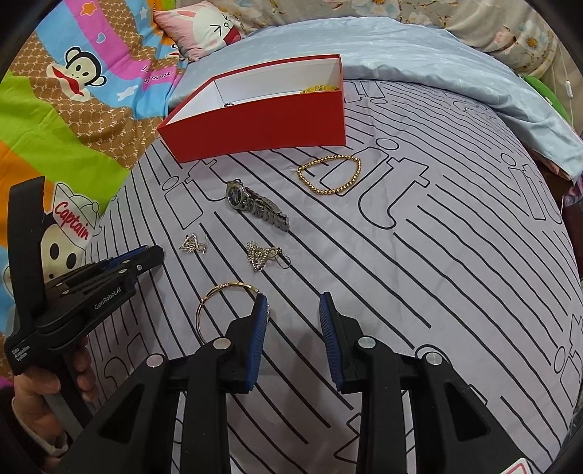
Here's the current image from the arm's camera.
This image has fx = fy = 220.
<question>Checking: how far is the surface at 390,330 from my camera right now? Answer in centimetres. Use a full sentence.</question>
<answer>The surface at 390,330 sits 13.1 centimetres from the camera.</answer>
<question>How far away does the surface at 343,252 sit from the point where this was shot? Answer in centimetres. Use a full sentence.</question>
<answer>The surface at 343,252 appears at a camera distance of 16.6 centimetres.</answer>
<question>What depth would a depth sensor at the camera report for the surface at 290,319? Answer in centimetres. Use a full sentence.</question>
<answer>The distance from the camera to the surface at 290,319 is 15.0 centimetres.</answer>
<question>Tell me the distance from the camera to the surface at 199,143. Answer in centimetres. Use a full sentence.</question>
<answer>The picture puts the surface at 199,143 at a depth of 24.1 centimetres.</answer>
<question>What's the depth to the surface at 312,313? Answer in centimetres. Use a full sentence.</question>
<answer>The surface at 312,313 sits 14.9 centimetres from the camera.</answer>
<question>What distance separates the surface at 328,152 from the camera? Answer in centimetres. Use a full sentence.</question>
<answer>In camera coordinates, the surface at 328,152 has a depth of 22.0 centimetres.</answer>
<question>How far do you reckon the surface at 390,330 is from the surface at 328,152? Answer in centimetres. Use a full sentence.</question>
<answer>Measured point to point, the surface at 390,330 and the surface at 328,152 are 17.9 centimetres apart.</answer>
